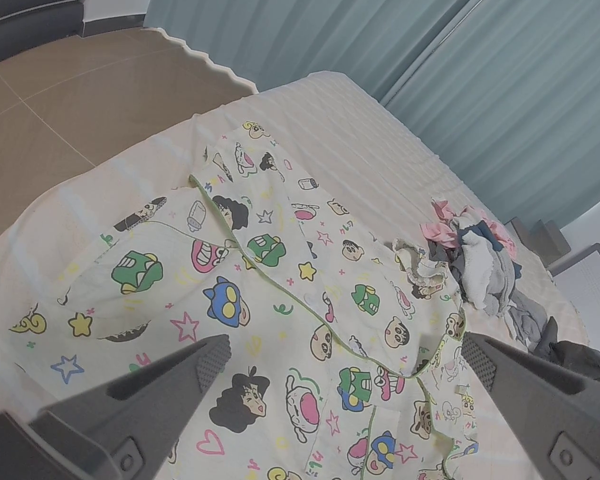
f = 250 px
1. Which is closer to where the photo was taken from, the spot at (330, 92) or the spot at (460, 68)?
The spot at (330, 92).
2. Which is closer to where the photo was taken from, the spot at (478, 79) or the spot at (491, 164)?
The spot at (478, 79).
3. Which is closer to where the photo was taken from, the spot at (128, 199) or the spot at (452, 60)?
The spot at (128, 199).
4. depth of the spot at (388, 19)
0.869 m.
